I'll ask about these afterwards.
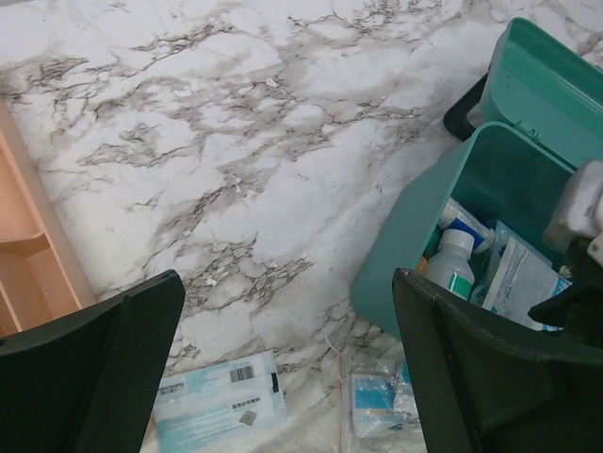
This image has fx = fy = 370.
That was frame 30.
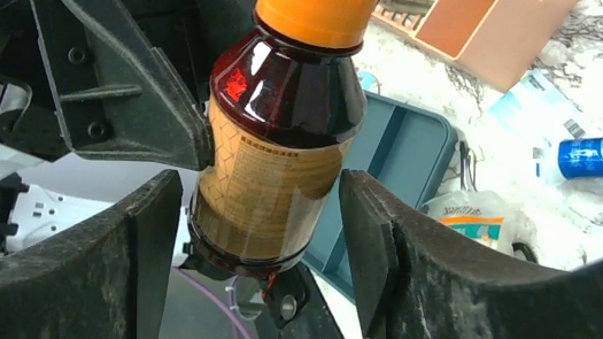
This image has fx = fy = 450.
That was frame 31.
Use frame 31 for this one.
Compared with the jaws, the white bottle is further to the right in the image.
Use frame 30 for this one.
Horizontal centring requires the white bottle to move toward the left.
